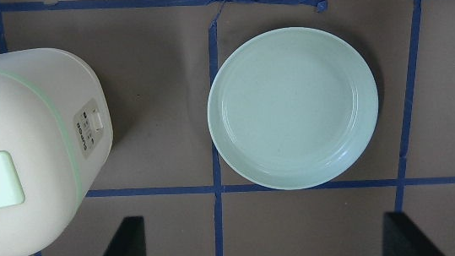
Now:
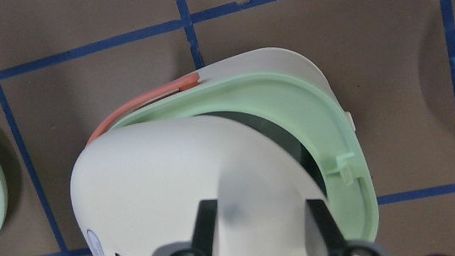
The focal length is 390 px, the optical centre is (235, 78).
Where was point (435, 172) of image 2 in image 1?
[189, 175]
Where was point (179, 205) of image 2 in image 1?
out of view
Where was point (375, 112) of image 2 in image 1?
[148, 119]
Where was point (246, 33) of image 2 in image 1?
[48, 30]
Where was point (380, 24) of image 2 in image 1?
[161, 49]
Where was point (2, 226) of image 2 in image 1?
out of view
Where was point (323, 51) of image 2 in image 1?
[113, 61]
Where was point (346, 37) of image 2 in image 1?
[133, 53]
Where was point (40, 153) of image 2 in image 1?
out of view
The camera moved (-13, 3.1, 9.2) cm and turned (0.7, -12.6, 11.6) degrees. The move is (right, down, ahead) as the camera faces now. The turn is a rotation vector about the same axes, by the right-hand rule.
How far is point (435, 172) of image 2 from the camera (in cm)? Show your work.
Same point in image 1: (189, 175)
Lens distortion: small
Corrected for the turn = (189, 175) rotated by (-0.7, 12.6, -11.6) degrees = (296, 179)
Disparity in x = 296 - 435 = -139 px
Pixels from centre = 296 - 235 = 61 px
Depth = (focal length * move right - pixels from centre * move ahead) / disparity = (390 * (-13) - 61 * 9.2) / (-139) = (-5070 - 561.2) / (-139) = -5631.2 / (-139) = 40.5 cm
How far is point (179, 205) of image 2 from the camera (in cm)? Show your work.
Same point in image 1: out of view, so can't triangulate
Depth: about 17.4 cm
